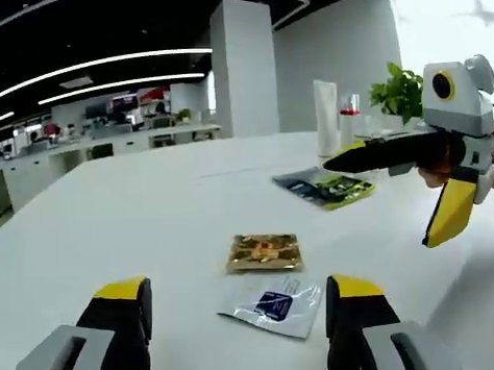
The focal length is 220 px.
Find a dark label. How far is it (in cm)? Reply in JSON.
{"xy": [273, 305], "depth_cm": 13.2}
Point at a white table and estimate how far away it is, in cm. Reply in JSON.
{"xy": [129, 218], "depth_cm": 28.1}
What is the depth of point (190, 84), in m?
4.805
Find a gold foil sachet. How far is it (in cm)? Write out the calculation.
Pixel: (265, 251)
Edge pixels: (230, 254), (299, 252)
Size in the image = sqrt((299 - 230)^2 + (254 - 252)^2) = 69 px
Physical size ≈ 6.2 cm
Depth = focal length * physical size / size in the image = 220 * 6.2 / 69 = 19.8 cm
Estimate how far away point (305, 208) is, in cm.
26.9
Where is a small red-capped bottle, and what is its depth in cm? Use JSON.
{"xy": [348, 124], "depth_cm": 41.2}
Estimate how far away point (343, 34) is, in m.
2.166
